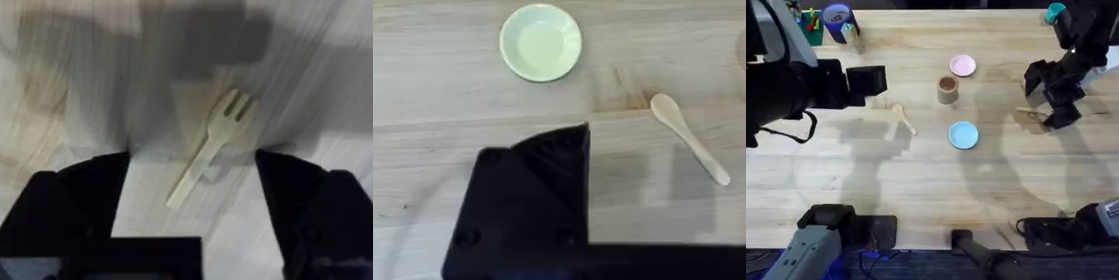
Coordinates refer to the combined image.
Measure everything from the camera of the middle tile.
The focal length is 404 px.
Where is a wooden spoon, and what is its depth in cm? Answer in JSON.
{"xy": [689, 136], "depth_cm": 40.1}
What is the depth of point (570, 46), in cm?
40.3
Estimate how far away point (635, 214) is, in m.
0.386
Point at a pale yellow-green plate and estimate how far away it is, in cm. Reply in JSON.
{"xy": [540, 43], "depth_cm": 40.4}
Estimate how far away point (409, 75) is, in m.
0.388
